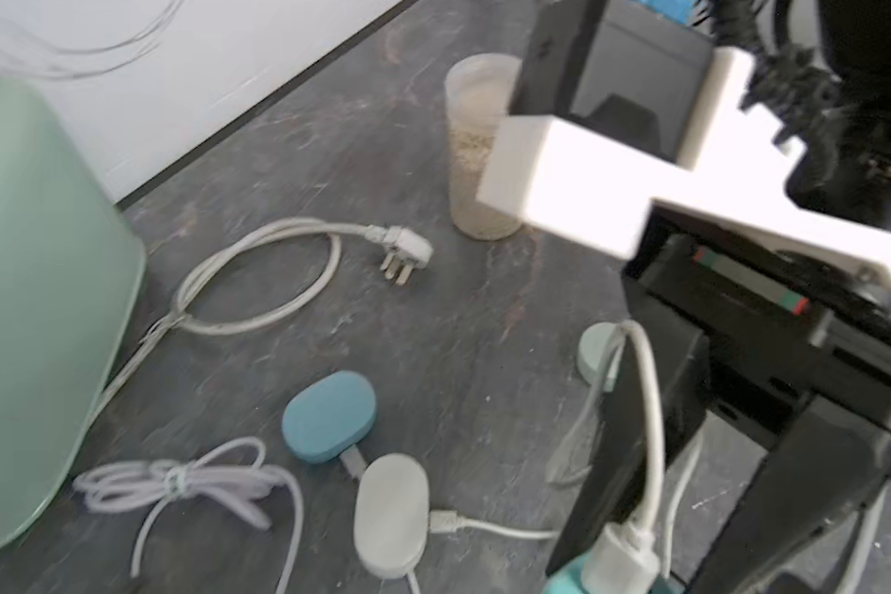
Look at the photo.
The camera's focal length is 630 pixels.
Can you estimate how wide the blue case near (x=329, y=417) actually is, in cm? 5.9 cm, roughly.
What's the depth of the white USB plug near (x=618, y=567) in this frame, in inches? The depth is 5.9 in.
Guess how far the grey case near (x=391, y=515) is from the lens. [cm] Roughly 34.9 cm.
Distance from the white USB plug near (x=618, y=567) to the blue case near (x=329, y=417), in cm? ~26.7 cm
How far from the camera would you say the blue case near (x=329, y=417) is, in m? Looks like 0.388 m.
